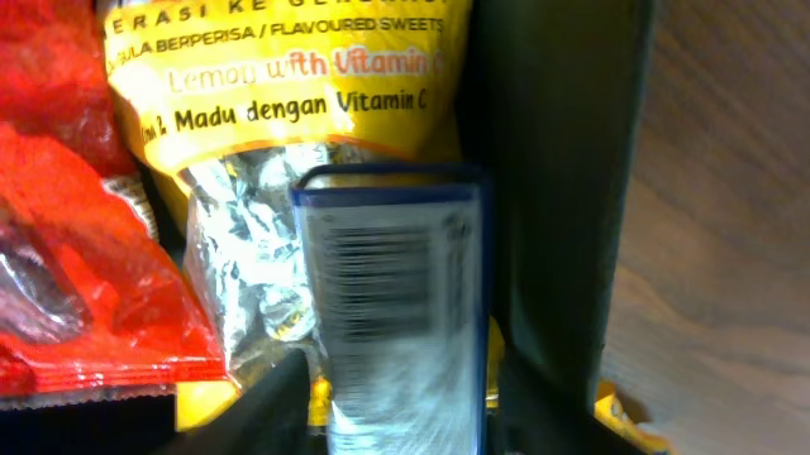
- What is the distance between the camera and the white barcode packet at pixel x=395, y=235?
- 2.9 inches
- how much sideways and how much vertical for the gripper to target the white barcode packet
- left by 0.0 inches; up by 1.5 inches
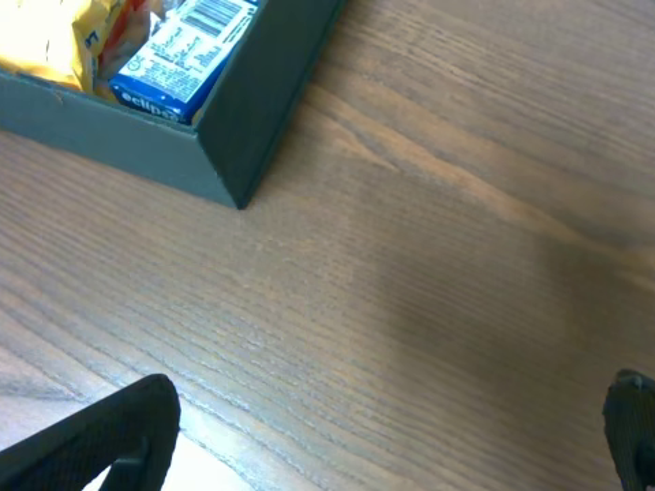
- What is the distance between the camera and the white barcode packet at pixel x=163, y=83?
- 7.6 inches
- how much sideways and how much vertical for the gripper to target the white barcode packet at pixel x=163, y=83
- left by 3.9 inches; up by 2.2 inches
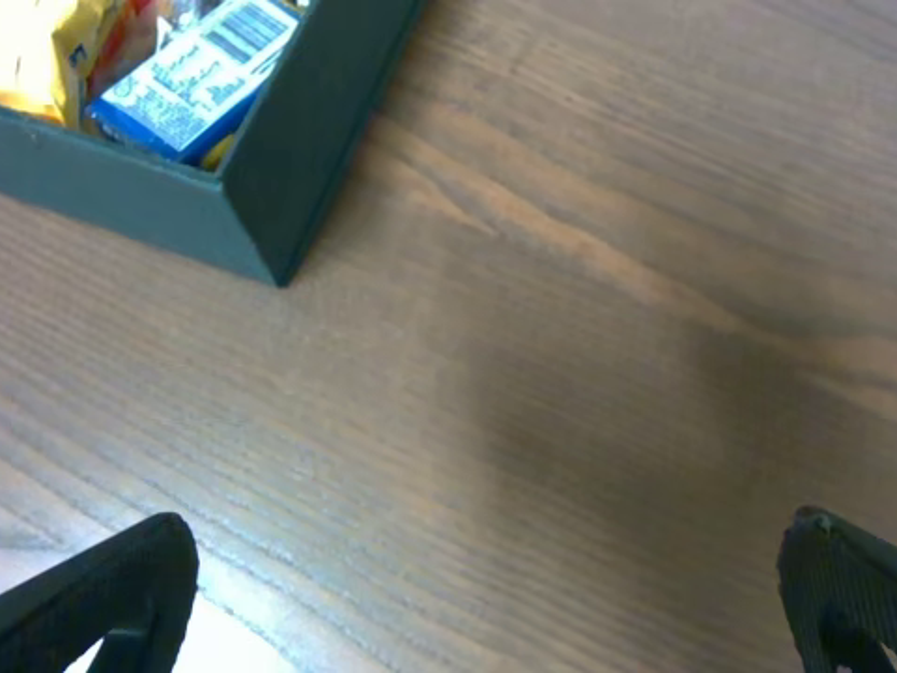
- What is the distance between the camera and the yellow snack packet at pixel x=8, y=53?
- 7.4 inches
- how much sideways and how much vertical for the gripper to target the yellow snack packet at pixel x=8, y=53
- left by 5.9 inches; up by 2.9 inches
